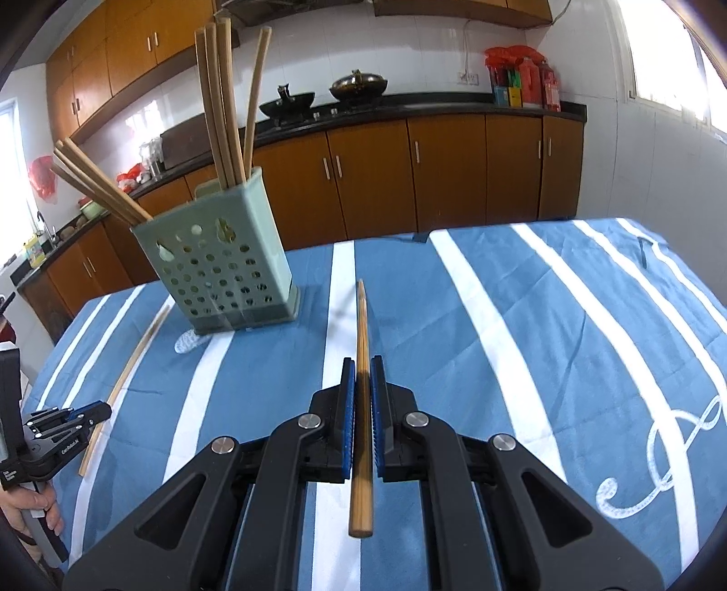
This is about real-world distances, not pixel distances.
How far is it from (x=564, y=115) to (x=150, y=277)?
8.870ft

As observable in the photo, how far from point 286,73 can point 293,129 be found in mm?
673

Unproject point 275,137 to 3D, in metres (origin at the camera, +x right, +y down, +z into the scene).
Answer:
(-0.402, -0.718, 1.087)

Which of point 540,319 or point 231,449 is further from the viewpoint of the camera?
point 540,319

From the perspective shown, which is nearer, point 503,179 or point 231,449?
point 231,449

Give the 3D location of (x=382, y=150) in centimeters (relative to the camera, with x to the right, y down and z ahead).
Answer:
(8.7, -66.8, 117.8)

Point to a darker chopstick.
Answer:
(361,318)

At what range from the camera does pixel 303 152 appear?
1151mm

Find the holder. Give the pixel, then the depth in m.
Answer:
(218, 273), 0.229 m

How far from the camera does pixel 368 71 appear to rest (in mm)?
1333

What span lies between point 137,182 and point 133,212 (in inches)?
80.55

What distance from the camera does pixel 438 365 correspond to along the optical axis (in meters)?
0.204

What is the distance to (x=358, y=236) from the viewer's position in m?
1.449

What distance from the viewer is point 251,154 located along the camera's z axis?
17.3 centimetres

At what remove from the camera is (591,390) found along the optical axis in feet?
0.497

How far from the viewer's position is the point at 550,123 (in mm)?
1071

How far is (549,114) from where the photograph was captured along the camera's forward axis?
3.409ft

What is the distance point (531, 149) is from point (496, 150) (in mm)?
236
